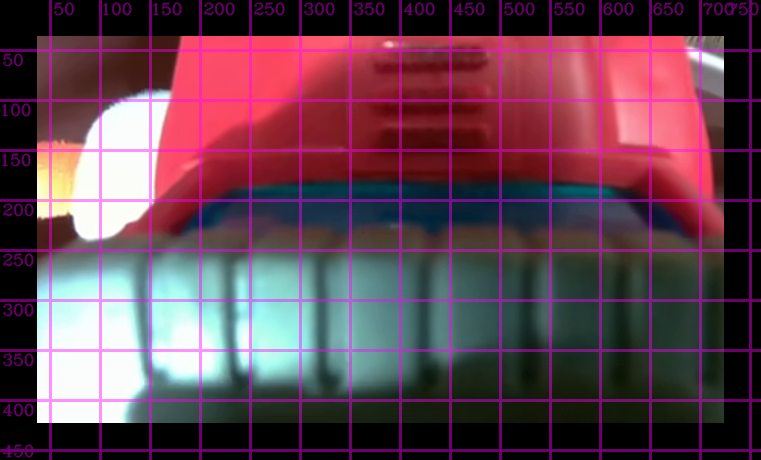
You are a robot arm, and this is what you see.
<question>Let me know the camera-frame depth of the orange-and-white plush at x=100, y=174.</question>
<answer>That's 12.2 centimetres.</answer>
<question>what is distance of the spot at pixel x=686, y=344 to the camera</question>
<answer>Depth: 4.6 centimetres.</answer>
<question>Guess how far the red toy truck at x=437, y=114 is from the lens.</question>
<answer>It's 6.4 centimetres away.</answer>
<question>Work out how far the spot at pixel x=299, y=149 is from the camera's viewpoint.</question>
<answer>Looks like 6.6 centimetres.</answer>
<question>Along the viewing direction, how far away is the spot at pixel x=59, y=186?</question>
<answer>The camera is 12.4 centimetres from the spot at pixel x=59, y=186.</answer>
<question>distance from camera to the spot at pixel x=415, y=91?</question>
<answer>Its depth is about 6.3 centimetres.</answer>
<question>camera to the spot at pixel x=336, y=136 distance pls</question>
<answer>Its depth is about 6.6 centimetres.</answer>
